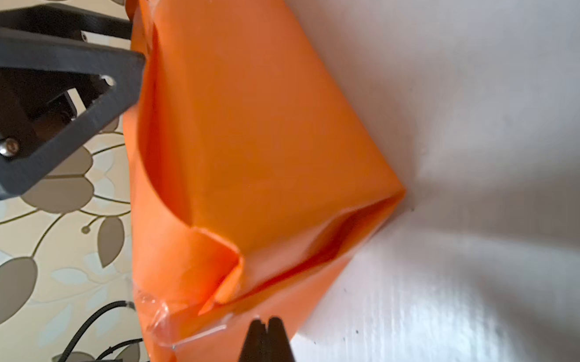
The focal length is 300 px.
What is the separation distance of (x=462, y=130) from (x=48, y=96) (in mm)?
182

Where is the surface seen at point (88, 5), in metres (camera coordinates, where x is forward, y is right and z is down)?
(0.635, -0.474, -0.387)

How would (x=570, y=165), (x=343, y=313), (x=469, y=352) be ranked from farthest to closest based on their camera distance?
(x=343, y=313)
(x=469, y=352)
(x=570, y=165)

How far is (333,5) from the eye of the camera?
0.127 meters

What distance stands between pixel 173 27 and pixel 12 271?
0.757 metres

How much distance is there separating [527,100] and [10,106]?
187 mm

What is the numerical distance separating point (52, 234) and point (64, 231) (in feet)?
0.075

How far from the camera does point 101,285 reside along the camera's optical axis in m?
0.675

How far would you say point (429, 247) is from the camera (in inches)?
4.18

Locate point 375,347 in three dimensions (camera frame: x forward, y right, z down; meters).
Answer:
(0.130, 0.035, 0.065)

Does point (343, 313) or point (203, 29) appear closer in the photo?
point (203, 29)

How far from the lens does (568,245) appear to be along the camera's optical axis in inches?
3.01

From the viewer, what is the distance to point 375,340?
13.0 centimetres

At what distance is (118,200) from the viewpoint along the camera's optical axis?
689 mm

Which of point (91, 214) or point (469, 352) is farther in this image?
point (91, 214)

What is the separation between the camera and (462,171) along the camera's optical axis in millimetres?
94

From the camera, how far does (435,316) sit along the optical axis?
0.107 m

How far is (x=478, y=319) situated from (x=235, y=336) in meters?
0.079

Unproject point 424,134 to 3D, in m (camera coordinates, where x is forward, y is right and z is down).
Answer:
(0.101, 0.044, -0.015)

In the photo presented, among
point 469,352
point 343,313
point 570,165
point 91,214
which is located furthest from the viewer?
point 91,214

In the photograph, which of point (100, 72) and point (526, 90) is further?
point (100, 72)

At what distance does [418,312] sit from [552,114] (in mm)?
72

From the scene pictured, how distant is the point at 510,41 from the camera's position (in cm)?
7.8
